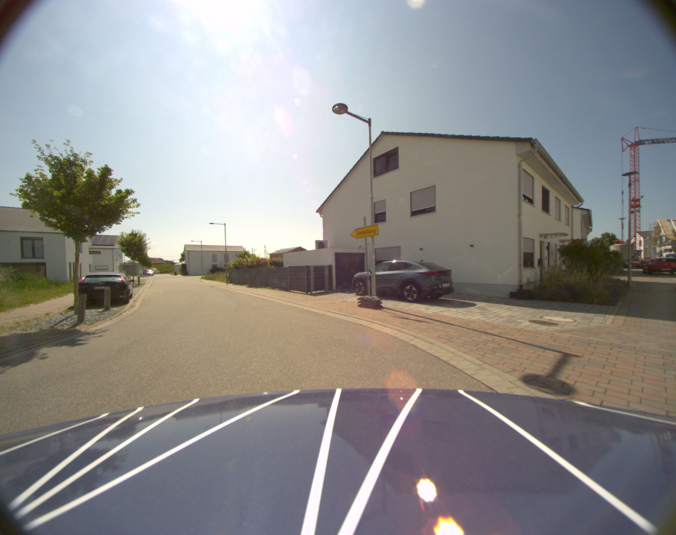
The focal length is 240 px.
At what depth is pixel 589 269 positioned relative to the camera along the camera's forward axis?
12.2 m

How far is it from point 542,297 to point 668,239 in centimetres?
6727

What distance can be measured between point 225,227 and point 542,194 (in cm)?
2659

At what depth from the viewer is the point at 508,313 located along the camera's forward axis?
7.30 metres

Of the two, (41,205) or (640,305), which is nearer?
(41,205)

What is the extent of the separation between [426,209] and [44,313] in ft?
56.2

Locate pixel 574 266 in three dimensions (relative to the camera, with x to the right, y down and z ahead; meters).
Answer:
(12.85, -0.22, 12.99)

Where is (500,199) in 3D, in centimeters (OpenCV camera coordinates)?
(649, -285, 958)

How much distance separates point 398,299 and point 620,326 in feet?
20.5

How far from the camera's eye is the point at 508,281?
945 cm

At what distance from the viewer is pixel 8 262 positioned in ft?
83.5

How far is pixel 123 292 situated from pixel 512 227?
55.7ft

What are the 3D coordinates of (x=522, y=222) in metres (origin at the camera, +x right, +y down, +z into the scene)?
(7.48, -1.92, 9.67)

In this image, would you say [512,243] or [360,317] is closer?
[360,317]

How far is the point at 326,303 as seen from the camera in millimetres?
9749

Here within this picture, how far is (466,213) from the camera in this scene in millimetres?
10593

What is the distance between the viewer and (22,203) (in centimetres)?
723

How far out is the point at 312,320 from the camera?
721cm

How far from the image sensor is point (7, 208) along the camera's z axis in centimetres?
2892

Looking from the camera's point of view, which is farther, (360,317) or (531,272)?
(531,272)

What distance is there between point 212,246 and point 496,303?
6758cm

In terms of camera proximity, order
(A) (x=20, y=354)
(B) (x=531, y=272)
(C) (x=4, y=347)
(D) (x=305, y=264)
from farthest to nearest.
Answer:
(D) (x=305, y=264)
(B) (x=531, y=272)
(C) (x=4, y=347)
(A) (x=20, y=354)

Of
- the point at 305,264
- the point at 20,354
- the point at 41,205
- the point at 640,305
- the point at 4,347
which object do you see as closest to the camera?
the point at 20,354
